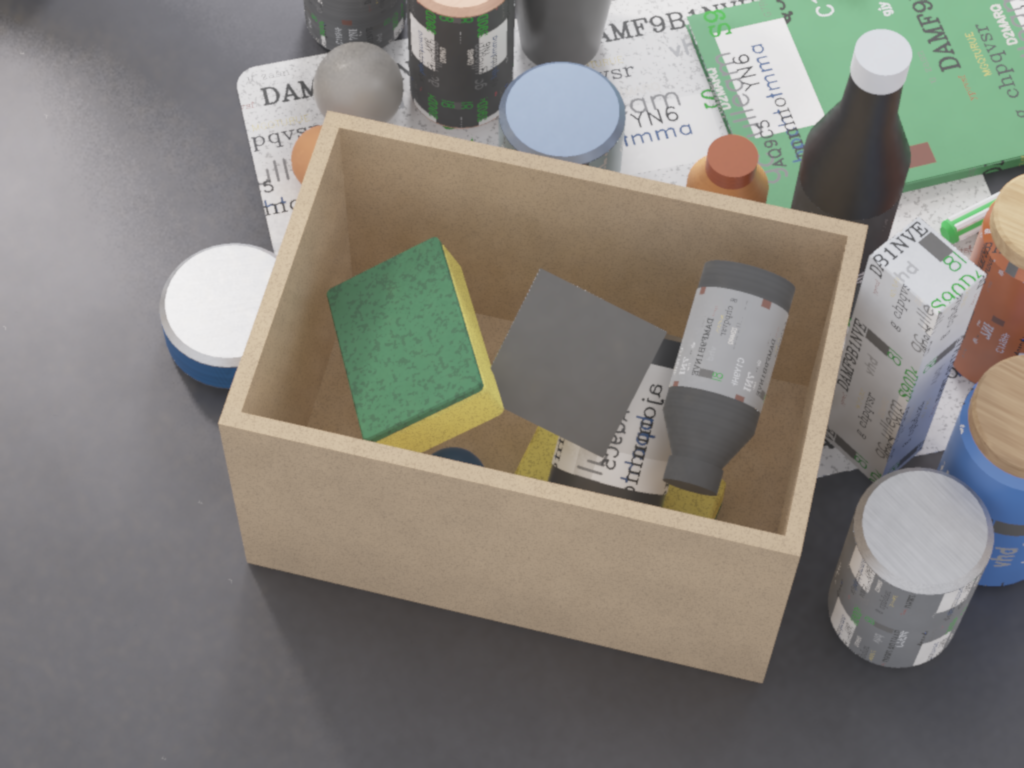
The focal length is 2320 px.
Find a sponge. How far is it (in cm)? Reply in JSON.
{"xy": [413, 350], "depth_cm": 122.6}
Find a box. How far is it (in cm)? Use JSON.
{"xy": [901, 348], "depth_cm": 122.9}
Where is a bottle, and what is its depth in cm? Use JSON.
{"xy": [861, 146], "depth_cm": 126.2}
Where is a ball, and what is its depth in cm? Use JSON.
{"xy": [359, 82], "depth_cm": 142.2}
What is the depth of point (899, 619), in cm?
123.8
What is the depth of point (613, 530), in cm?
117.0
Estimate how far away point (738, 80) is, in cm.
148.0
